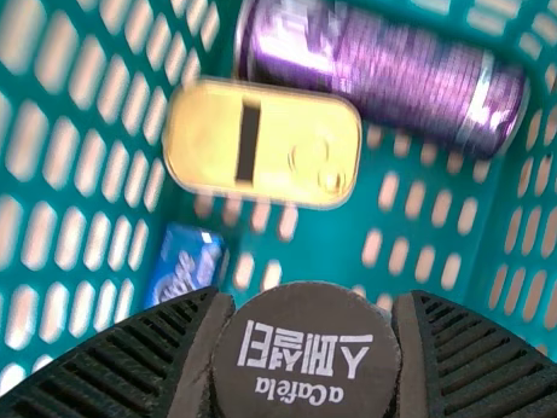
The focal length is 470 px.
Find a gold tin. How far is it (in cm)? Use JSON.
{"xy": [241, 139], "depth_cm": 24.6}
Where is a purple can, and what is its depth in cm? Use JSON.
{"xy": [447, 93], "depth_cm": 24.5}
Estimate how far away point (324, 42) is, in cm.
23.9
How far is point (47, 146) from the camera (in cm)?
17.4
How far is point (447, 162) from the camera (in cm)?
30.3
